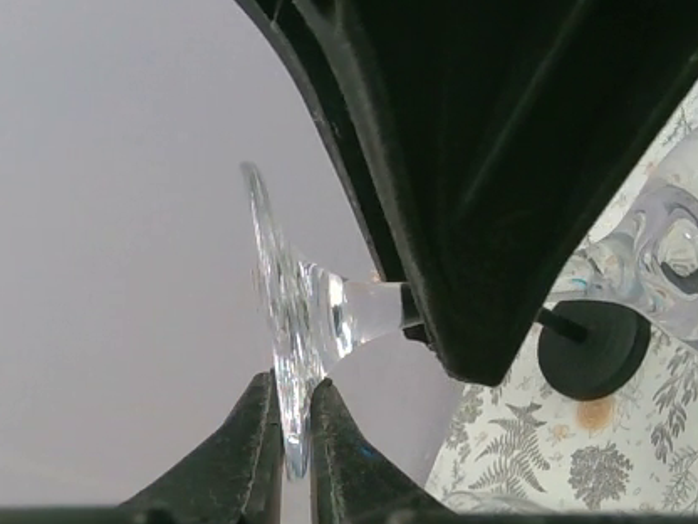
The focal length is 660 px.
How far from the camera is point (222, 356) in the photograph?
658 mm

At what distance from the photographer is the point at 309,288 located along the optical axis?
0.142 metres

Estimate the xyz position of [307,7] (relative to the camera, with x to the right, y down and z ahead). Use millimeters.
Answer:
(-7, -42, 111)

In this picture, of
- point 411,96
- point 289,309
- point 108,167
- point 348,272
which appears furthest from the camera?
point 348,272

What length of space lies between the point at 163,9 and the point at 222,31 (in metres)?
0.058

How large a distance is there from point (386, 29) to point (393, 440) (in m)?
0.685

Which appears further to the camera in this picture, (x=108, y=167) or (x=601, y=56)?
(x=108, y=167)

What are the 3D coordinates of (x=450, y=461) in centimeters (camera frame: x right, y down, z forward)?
(11.4, 22.3, 73.3)

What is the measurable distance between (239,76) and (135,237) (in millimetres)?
189

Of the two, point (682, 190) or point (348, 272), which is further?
point (348, 272)

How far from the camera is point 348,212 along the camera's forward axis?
28.18 inches

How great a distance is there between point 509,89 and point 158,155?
0.550 meters

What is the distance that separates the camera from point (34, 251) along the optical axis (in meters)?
0.575

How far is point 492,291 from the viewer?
0.422 feet

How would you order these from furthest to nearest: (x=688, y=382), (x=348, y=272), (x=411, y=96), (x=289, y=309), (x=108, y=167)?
1. (x=348, y=272)
2. (x=108, y=167)
3. (x=688, y=382)
4. (x=289, y=309)
5. (x=411, y=96)

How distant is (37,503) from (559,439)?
1.626 ft

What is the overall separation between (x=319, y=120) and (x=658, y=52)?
0.222 ft

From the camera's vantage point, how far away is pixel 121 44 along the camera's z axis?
604 mm

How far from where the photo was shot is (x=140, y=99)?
2.015ft

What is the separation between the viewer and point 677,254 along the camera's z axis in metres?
0.151

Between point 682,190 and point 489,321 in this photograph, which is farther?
point 682,190

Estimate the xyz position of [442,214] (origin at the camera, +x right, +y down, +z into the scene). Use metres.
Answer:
(0.017, -0.009, 0.123)

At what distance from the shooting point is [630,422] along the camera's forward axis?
571 millimetres
